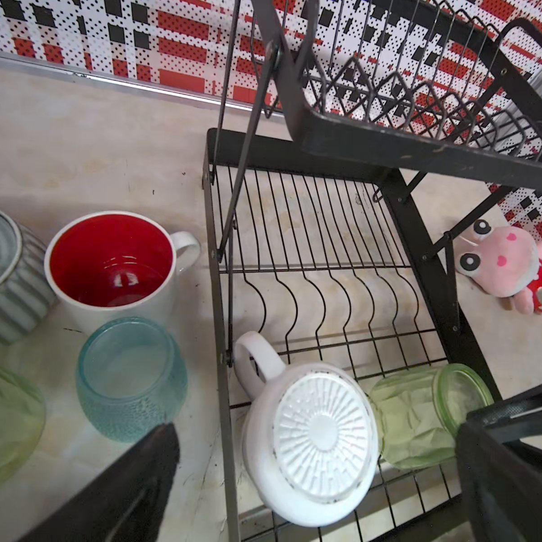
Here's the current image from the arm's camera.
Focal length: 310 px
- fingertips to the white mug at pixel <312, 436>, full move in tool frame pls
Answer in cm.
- Left by 0.1 centimetres, then down by 9.2 centimetres, then forward by 6.7 centimetres.
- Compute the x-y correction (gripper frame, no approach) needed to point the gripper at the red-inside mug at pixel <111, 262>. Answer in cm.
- Left by 18.6 centimetres, then down by 3.4 centimetres.
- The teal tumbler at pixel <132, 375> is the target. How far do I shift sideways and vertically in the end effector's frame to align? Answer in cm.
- Left by 11.4 centimetres, then down by 5.4 centimetres.
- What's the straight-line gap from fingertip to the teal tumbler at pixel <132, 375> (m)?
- About 0.148 metres.
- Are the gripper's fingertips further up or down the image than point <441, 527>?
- Up.
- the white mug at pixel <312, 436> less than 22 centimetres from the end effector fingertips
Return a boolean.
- True
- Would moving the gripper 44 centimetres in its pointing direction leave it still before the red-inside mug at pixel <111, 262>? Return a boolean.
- False
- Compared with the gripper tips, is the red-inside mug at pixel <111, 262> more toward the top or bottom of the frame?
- Top.
